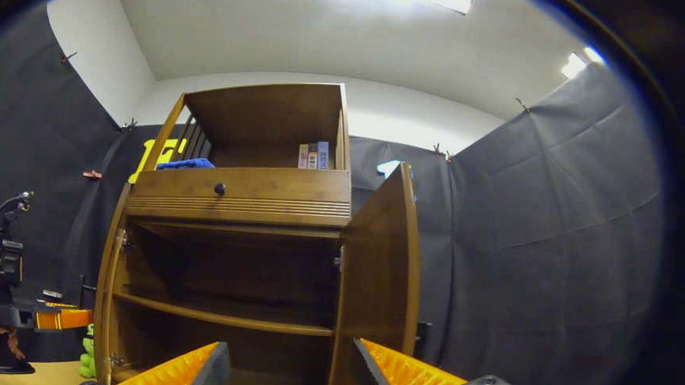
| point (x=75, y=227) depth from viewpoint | 0.67m |
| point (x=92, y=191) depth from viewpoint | 0.80m |
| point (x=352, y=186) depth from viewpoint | 1.18m |
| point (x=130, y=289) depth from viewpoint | 0.44m |
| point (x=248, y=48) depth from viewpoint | 1.85m |
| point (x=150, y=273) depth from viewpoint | 0.54m |
